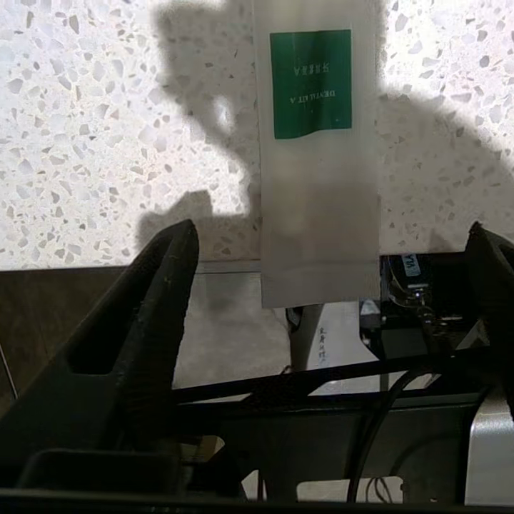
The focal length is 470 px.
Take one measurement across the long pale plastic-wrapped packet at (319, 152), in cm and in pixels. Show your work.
Actual size: about 3.7 cm
Edges: (260, 153), (374, 152)
Size in the image = sqrt((374 - 260)^2 + (153 - 152)^2) = 114 px
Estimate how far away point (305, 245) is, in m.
0.163
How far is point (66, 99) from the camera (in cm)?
14.4
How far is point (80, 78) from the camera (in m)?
0.142
